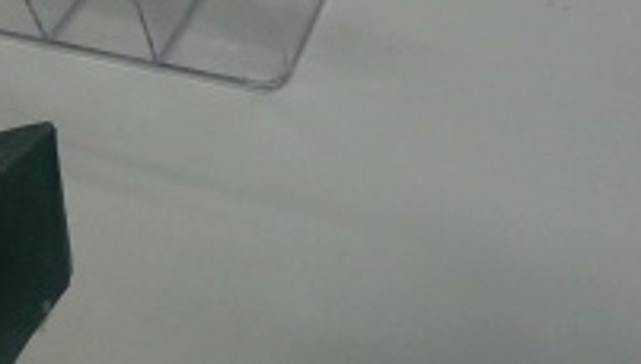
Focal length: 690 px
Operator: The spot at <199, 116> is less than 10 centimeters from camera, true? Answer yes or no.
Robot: No.
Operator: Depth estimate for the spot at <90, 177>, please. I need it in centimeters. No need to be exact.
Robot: Its depth is about 20 centimeters.
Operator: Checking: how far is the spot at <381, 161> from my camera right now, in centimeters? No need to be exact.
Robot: Its depth is about 20 centimeters.
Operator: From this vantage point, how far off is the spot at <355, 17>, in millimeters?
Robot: It's roughly 233 millimeters from the lens.
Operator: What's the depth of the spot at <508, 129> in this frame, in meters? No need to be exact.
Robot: The depth is 0.20 meters.
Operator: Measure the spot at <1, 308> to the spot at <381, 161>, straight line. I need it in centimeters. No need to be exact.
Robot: Straight line: 13 centimeters.
